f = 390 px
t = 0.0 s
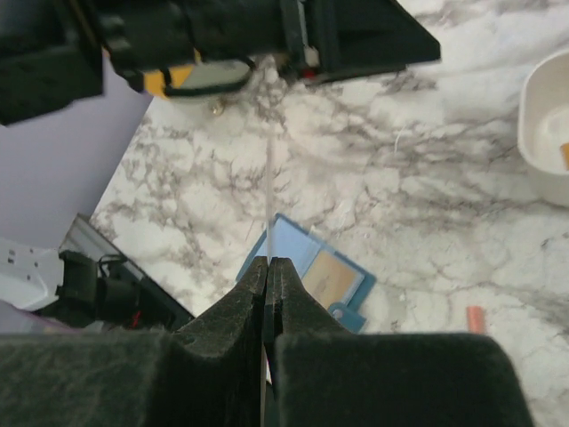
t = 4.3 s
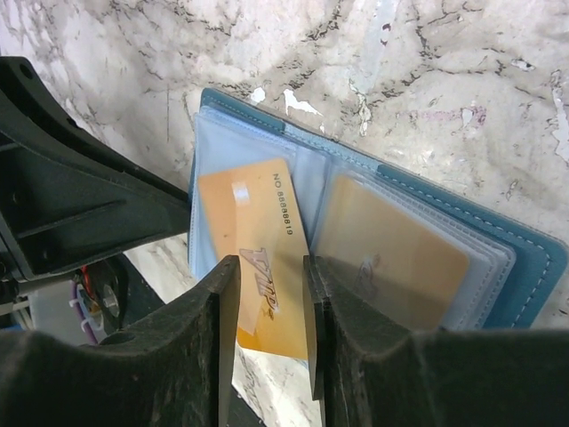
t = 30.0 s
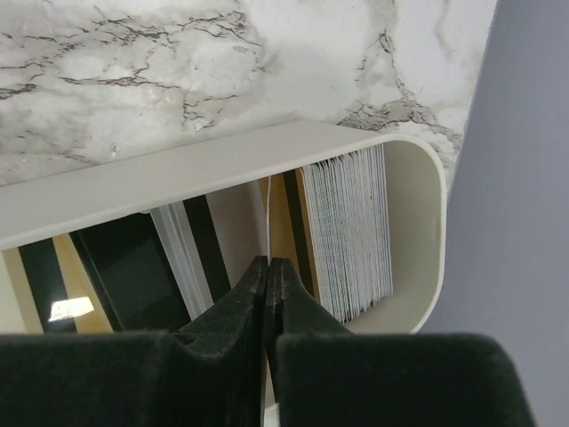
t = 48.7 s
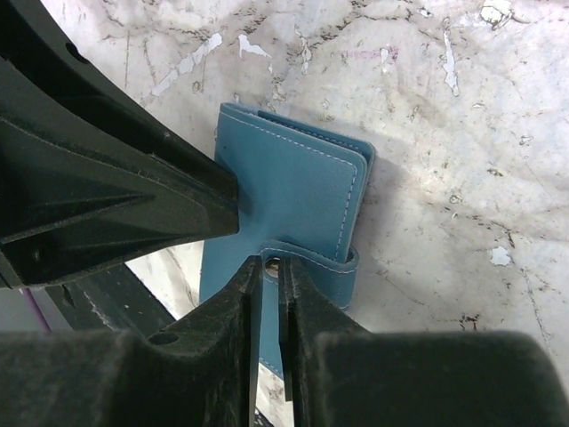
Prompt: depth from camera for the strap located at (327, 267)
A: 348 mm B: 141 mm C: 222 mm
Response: B

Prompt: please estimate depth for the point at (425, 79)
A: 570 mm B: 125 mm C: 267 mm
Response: B

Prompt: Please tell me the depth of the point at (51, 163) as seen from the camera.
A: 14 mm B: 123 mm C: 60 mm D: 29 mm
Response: B

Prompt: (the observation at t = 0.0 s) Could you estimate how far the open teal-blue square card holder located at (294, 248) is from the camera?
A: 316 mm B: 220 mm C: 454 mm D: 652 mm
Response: C

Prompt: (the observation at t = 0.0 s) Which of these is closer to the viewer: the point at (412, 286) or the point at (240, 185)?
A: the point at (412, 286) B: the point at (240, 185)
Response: A

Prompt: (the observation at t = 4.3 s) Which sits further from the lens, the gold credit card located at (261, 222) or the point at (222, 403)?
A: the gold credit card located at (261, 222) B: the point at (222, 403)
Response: A

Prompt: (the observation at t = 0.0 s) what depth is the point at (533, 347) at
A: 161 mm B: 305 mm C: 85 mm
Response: B

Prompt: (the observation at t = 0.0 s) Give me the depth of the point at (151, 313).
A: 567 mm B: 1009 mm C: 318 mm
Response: A

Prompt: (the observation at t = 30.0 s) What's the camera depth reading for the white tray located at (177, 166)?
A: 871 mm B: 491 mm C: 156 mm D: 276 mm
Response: C

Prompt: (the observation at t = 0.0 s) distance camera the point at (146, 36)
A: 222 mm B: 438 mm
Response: A

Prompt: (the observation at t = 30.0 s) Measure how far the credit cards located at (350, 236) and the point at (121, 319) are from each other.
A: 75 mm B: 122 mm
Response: B

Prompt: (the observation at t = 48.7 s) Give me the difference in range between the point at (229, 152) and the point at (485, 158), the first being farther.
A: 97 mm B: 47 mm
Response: B

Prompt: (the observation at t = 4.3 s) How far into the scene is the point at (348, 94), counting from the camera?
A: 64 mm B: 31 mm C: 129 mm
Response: C

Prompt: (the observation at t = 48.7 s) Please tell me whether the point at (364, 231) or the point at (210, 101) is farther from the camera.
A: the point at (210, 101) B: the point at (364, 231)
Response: A

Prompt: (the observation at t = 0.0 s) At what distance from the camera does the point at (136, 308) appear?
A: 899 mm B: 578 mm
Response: B

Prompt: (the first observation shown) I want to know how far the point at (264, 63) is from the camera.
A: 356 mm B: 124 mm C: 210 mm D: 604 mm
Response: D

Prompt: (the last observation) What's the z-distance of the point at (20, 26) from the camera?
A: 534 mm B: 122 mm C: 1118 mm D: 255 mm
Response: B

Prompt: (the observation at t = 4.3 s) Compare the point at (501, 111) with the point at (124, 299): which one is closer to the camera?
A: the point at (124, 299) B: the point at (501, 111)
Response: B

